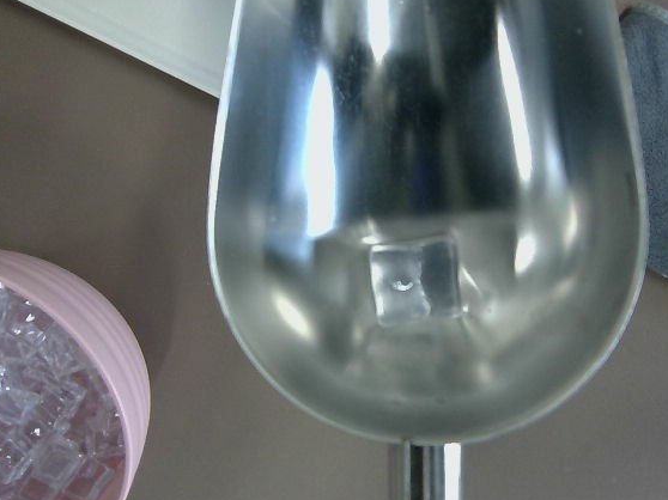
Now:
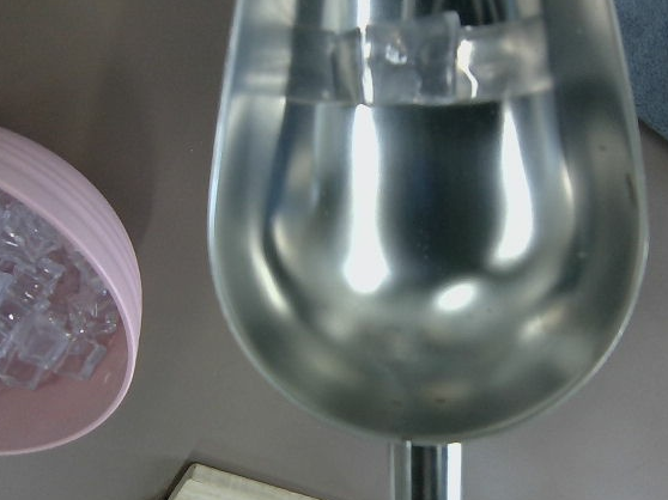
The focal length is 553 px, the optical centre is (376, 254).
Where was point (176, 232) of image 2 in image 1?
[191, 360]
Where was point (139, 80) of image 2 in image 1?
[168, 225]
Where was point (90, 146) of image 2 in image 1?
[123, 282]
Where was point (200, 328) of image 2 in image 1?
[209, 459]
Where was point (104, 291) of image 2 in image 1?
[118, 412]
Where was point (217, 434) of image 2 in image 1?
out of view
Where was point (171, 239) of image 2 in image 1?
[186, 367]
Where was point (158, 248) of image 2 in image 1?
[174, 376]
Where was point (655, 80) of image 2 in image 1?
hidden
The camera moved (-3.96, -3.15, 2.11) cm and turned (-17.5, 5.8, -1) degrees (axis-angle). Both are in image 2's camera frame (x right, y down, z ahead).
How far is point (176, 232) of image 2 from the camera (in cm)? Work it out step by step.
Match in image 1: (191, 360)
Lens distortion: small
Without the rotation = (191, 360) rotated by (17.5, -5.8, 1) degrees = (128, 186)
Shift in x = 128 - 176 = -48 px
Pixels from centre = 128 - 376 = -248 px
Depth = (focal length · move right - pixels from centre · move ahead) / shift = (553 · (-3.96) - (-248) · 2.11) / (-48) = (-2189.88 - (-523.28)) / (-48) = -1666.6 / (-48) = 34.7 cm
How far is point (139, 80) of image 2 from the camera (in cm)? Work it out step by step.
Match in image 1: (168, 225)
Lens distortion: small
Without the rotation = (168, 225) rotated by (17.5, -5.8, 1) degrees = (86, 37)
Shift in x = 86 - 139 = -53 px
Pixels from centre = 86 - 376 = -290 px
Depth = (focal length · move right - pixels from centre · move ahead) / shift = (553 · (-3.96) - (-290) · 2.11) / (-53) = (-2189.88 - (-611.9)) / (-53) = -1577.98 / (-53) = 29.8 cm
